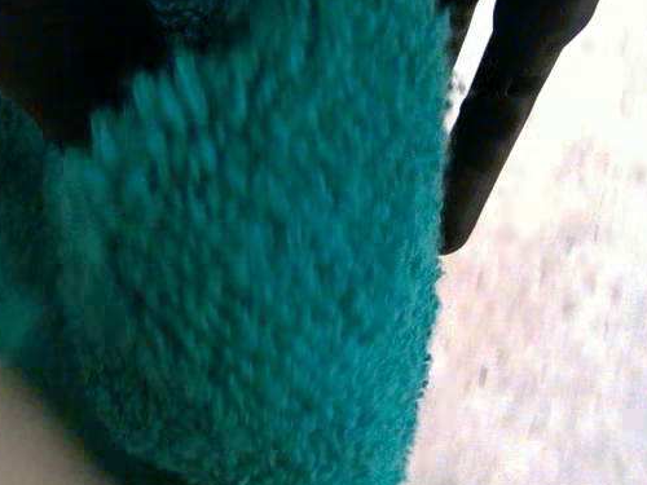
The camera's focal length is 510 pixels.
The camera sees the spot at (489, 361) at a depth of 49.5 centimeters.
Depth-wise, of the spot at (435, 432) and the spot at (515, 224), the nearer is the spot at (435, 432).
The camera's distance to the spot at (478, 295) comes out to 51.8 centimeters.
